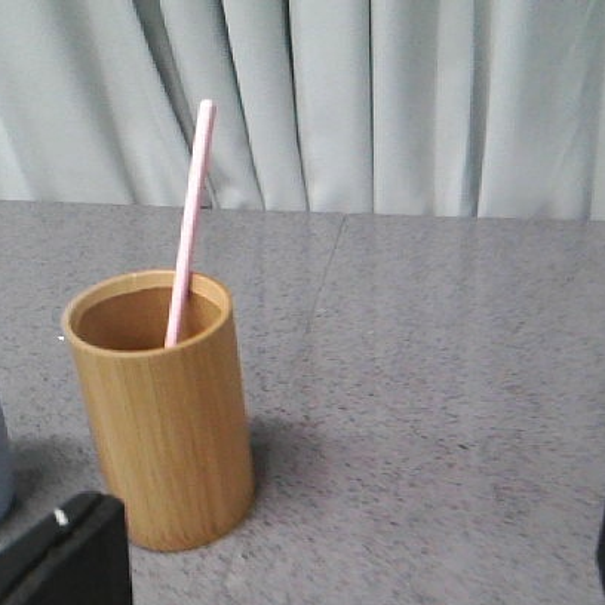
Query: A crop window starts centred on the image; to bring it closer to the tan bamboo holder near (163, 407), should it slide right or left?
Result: left
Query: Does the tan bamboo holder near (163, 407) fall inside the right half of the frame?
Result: no
